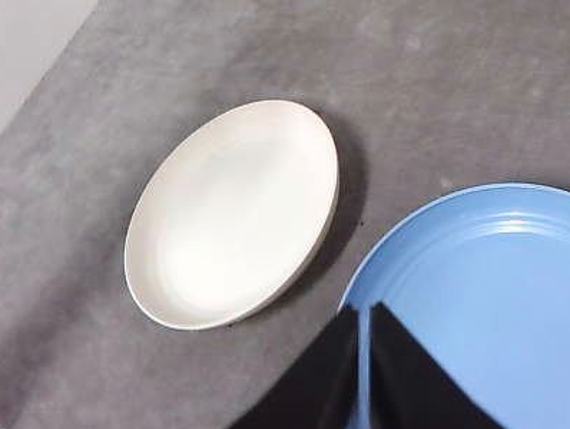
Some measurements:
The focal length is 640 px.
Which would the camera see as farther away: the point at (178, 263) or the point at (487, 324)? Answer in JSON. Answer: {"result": "point at (178, 263)"}
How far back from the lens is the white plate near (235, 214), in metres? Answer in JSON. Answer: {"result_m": 0.537}
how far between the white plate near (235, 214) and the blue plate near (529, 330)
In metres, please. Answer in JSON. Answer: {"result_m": 0.260}
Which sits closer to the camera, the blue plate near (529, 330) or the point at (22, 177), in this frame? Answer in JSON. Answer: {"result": "blue plate near (529, 330)"}
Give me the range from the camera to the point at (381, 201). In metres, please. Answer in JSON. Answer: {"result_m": 0.467}
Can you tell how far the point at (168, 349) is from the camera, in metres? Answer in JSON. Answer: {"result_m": 0.514}
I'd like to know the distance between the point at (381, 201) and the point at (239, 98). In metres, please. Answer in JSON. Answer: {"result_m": 0.215}
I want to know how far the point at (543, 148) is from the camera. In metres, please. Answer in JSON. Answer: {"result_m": 0.413}
